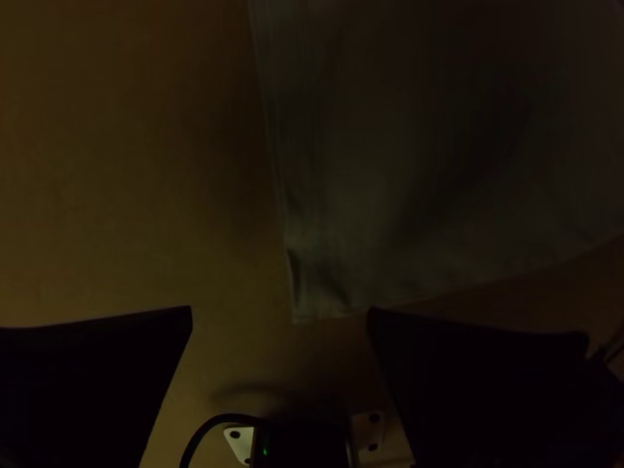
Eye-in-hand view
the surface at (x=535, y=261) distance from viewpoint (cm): 15.4
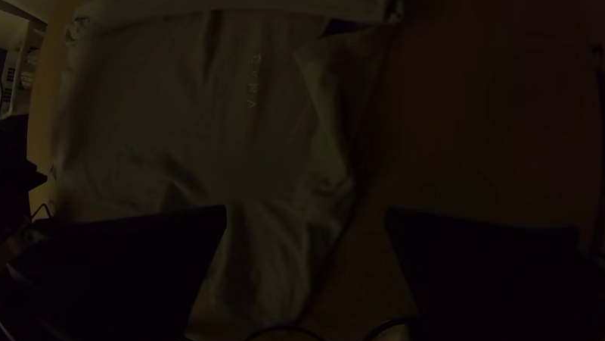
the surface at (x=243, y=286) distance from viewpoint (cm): 26.7
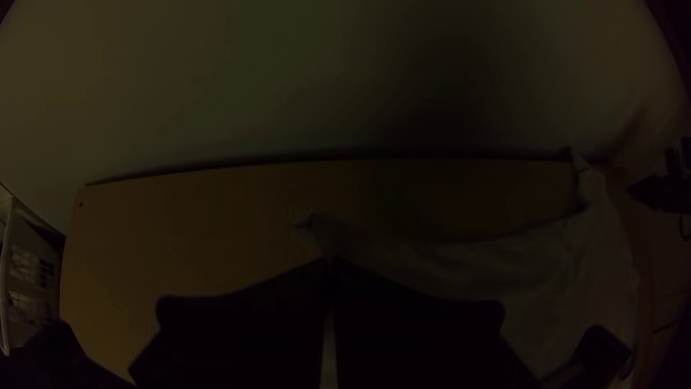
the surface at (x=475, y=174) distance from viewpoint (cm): 23.9
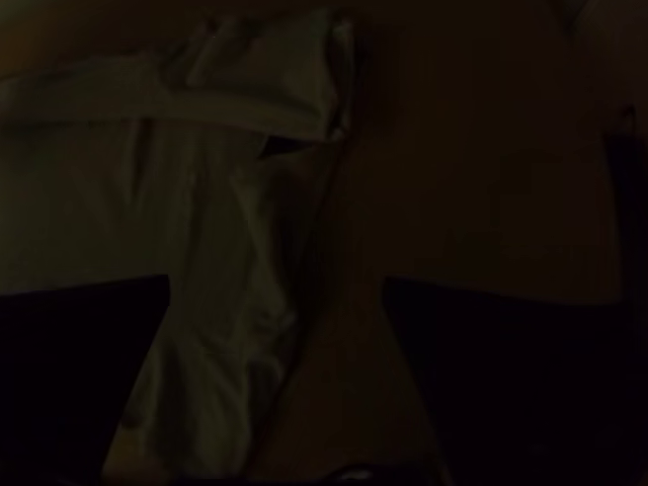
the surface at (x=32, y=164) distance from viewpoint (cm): 30.2
